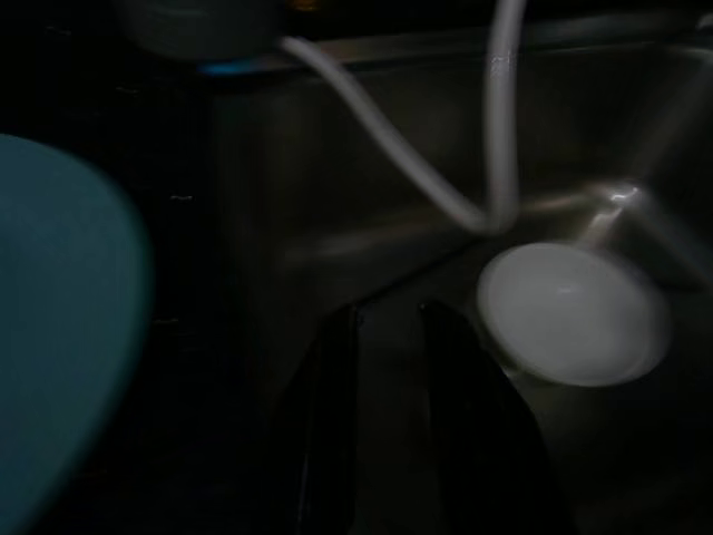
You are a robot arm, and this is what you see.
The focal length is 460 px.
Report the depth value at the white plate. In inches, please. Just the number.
17.0

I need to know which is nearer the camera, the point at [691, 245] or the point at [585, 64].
point at [585, 64]

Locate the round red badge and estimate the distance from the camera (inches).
not in the image

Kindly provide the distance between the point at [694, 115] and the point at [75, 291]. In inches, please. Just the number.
21.5

